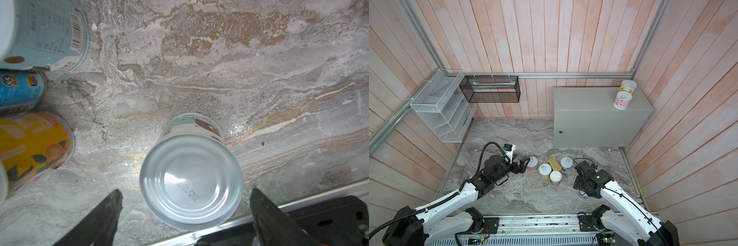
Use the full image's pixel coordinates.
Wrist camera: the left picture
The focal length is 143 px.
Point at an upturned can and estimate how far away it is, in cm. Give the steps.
Pixel: (191, 180)
Edges: (144, 198), (231, 153)
Size in the image = √((231 - 144)² + (198 - 153)²) = 98 px
Real size ≈ 7.2 cm
Depth = focal length · real size / size in the image = 143 · 7.2 / 98 = 10.5 cm
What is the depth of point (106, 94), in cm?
15.8
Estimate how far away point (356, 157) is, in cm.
15.4
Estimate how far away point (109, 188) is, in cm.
18.3
